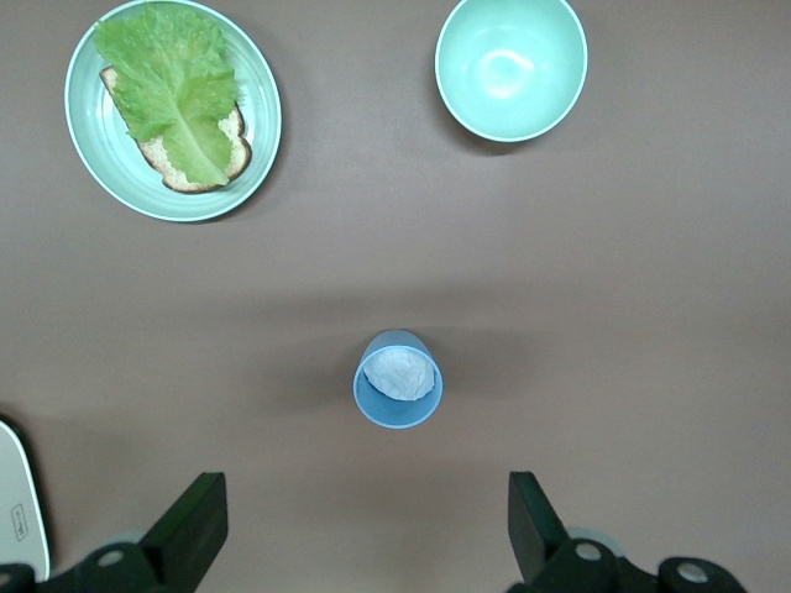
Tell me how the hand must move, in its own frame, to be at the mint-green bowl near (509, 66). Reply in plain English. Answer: Expressed in the hand's own frame, the displacement to the mint-green bowl near (509, 66) is 5in right, 10in up and 13in forward.
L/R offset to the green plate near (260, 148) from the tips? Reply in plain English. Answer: Lining my fingers up with the green plate near (260, 148) takes a sideways move of 5in left.
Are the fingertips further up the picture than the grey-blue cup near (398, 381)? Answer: No.
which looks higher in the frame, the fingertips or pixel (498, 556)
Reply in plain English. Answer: The fingertips are higher in the frame.
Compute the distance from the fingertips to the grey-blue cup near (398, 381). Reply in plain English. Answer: The grey-blue cup near (398, 381) is located 13in from the end effector's fingertips.
